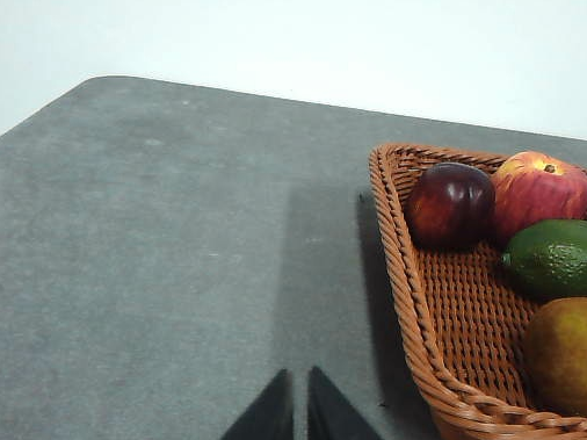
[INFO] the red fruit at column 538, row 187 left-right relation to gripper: right
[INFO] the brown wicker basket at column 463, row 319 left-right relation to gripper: right
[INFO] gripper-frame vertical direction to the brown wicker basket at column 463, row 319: down
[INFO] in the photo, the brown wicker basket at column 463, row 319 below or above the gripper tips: above
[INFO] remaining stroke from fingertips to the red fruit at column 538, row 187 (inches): 10.2
